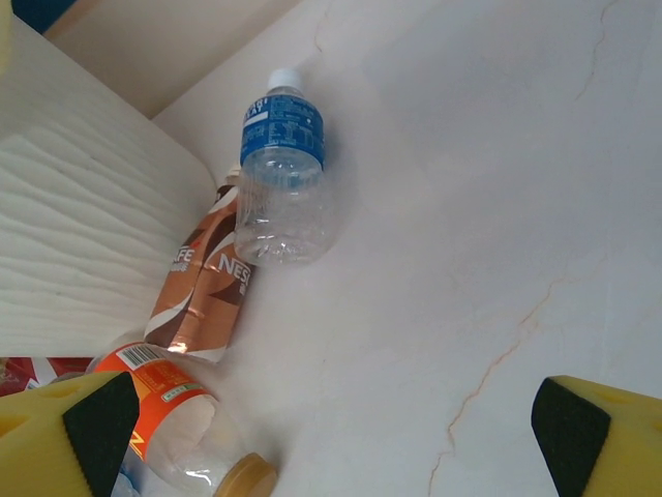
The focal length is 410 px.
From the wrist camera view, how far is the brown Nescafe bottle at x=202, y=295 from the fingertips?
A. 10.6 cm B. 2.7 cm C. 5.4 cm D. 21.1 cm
D. 21.1 cm
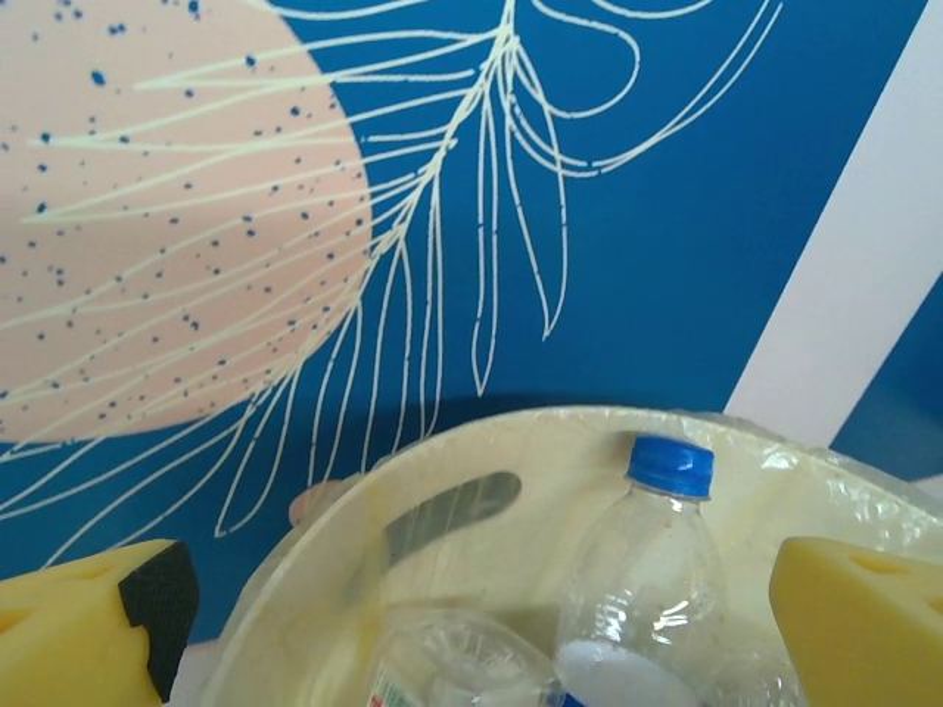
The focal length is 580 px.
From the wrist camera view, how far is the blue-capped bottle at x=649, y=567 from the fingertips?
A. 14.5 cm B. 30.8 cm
A. 14.5 cm
